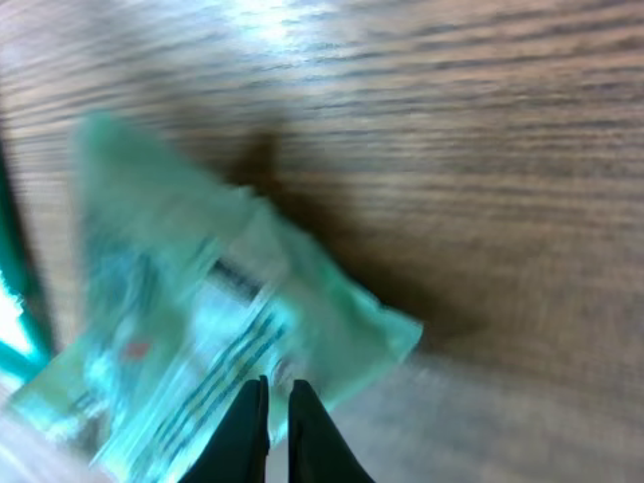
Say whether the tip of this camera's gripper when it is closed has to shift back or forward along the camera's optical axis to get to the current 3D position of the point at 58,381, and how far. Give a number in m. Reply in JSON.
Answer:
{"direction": "forward", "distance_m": 0.022}

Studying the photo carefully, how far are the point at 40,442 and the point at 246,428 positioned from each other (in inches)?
11.53

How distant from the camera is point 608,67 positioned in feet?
0.215

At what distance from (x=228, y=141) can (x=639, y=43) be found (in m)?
0.077

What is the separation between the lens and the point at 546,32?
6.8 centimetres

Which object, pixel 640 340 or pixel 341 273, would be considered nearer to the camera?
pixel 640 340

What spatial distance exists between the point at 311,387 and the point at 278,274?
2.4cm

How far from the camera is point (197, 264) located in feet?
0.290

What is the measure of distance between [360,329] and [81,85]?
0.358ft

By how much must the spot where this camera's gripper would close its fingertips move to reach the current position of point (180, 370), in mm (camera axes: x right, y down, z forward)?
(-22, -5, 2)

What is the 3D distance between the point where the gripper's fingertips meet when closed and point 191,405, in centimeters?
2.1

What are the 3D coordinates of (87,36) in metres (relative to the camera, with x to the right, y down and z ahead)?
(-0.066, -0.058, 0.116)

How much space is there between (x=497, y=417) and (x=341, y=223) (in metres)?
0.052

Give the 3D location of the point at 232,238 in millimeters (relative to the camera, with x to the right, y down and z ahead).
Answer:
(-18, -1, 88)

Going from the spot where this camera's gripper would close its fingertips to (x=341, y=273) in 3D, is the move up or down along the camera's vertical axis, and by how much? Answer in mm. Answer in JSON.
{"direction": "up", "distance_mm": 27}

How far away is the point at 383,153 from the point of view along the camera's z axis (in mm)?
86

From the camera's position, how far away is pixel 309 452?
0.207 feet

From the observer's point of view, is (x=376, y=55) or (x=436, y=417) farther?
(x=436, y=417)

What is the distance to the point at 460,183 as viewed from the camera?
0.266ft

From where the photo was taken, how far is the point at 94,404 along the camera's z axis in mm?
116

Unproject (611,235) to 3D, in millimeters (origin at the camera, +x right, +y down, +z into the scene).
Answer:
(45, -1, 73)

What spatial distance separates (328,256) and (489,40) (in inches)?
2.04

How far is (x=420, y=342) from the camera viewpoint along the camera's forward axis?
9.7 centimetres

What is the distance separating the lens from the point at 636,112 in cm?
6.6
